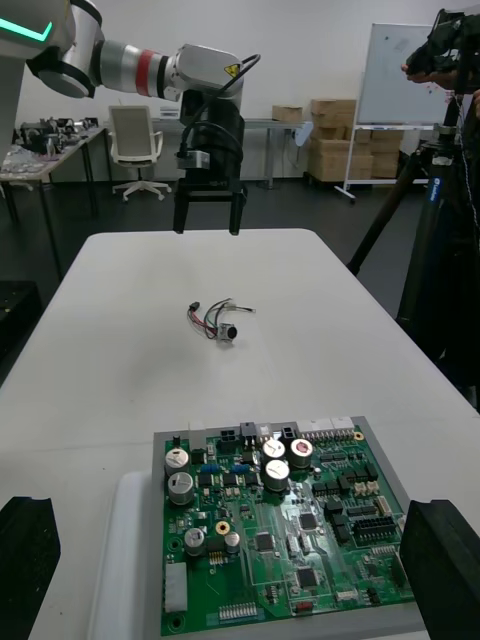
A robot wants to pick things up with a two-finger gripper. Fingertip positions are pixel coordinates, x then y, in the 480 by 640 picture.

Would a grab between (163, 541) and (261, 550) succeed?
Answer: Yes

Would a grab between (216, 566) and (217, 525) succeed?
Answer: Yes

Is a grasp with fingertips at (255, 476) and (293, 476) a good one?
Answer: Yes

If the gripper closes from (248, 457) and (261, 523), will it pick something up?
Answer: No

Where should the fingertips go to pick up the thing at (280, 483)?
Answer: [[268, 434], [278, 511]]

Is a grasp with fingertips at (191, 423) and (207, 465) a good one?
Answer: Yes

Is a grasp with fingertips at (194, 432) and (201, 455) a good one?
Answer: Yes

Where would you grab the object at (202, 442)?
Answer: [[171, 449], [221, 438]]

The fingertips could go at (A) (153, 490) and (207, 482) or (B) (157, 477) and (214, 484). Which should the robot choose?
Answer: A

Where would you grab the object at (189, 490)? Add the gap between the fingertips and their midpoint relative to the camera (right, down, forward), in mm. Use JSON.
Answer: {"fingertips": [[154, 497], [207, 489]], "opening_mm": 39, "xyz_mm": [-39, 126, 286]}

